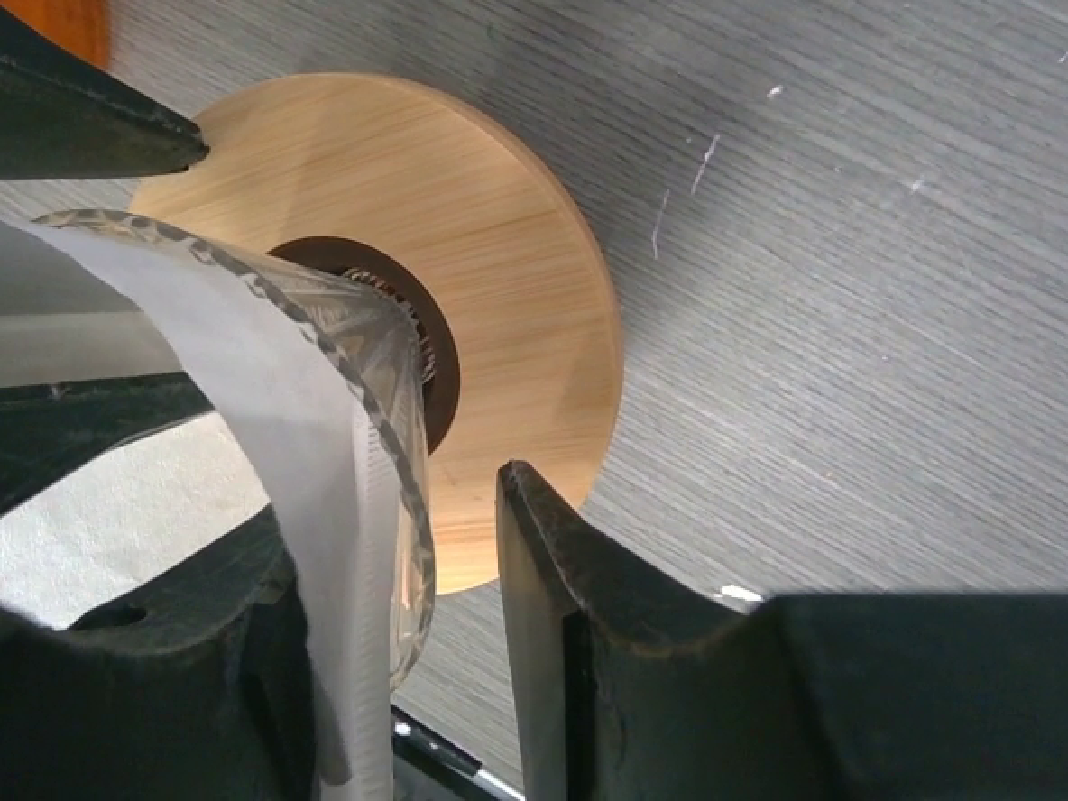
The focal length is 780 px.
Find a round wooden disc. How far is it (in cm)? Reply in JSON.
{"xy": [359, 159], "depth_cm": 15.1}
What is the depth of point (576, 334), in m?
0.15
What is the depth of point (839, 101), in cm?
20.1
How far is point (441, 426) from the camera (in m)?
0.17
